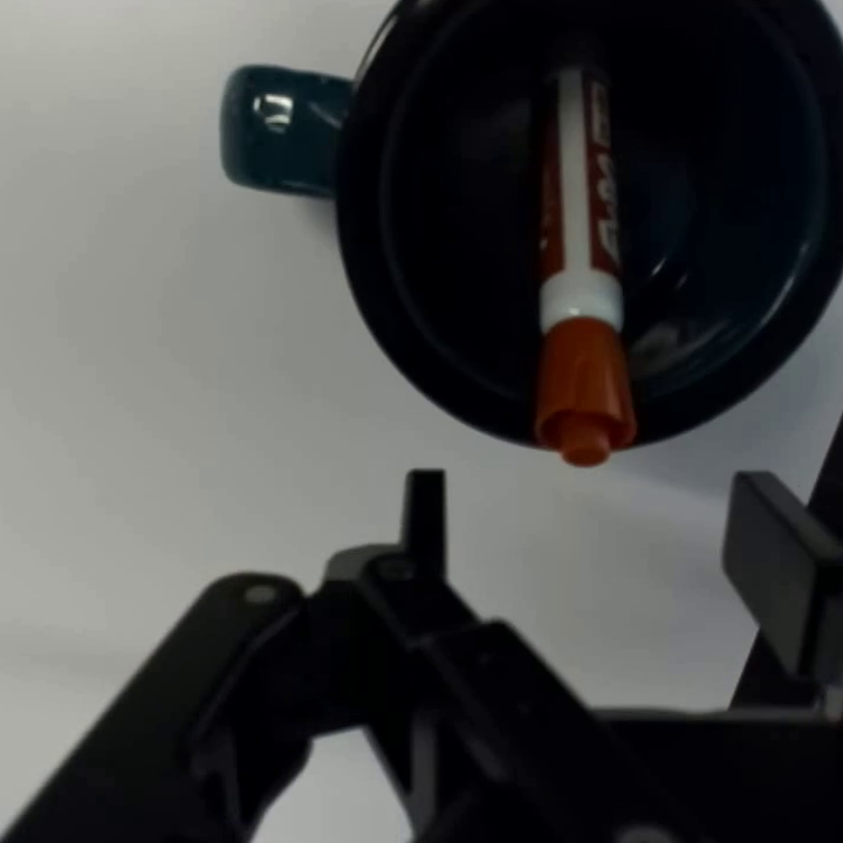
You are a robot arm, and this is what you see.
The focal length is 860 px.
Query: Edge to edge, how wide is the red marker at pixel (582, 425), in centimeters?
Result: 1.6
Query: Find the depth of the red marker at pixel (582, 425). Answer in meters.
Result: 0.159
